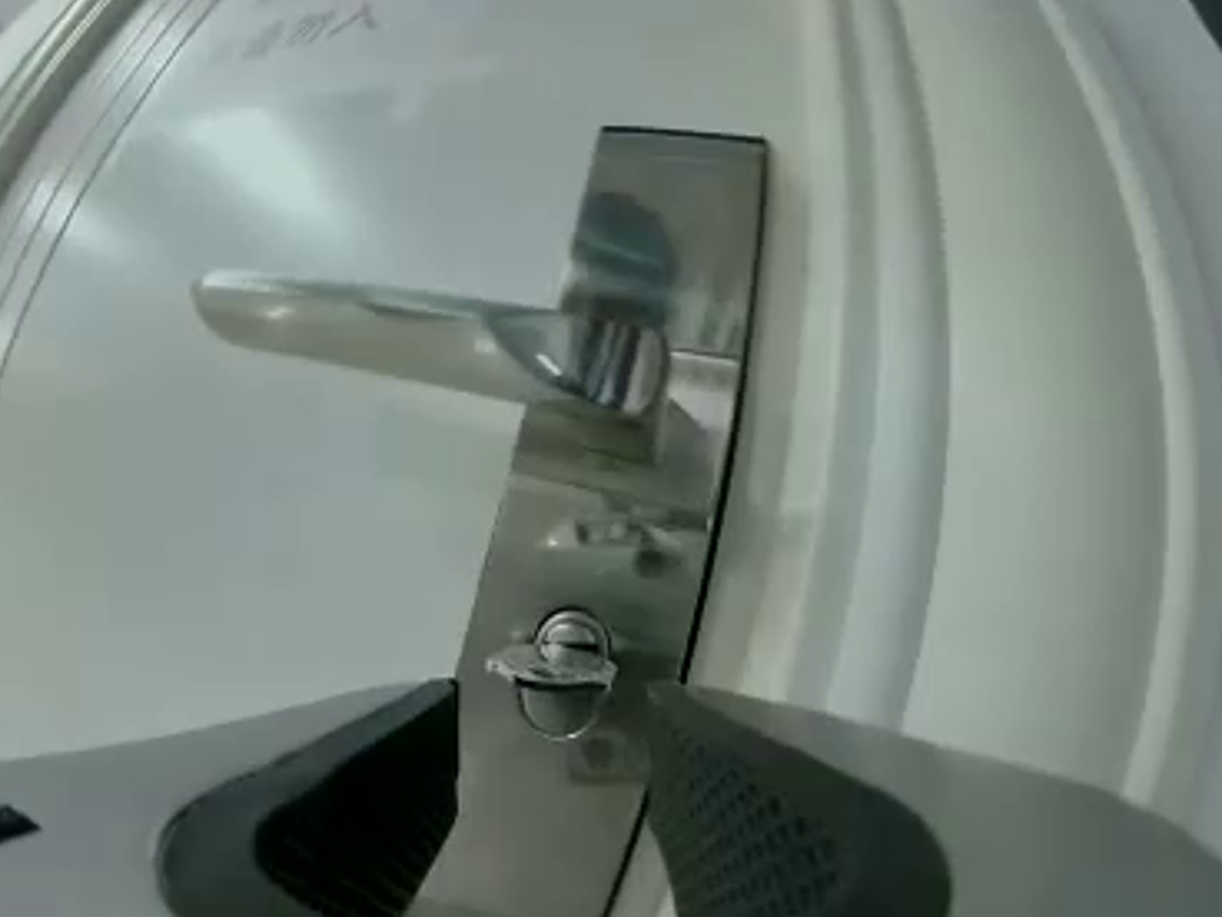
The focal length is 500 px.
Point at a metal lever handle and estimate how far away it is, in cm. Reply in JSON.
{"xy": [589, 367], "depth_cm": 9.9}
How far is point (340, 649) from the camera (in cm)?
16.2
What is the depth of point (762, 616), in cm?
12.9
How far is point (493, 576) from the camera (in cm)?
15.1
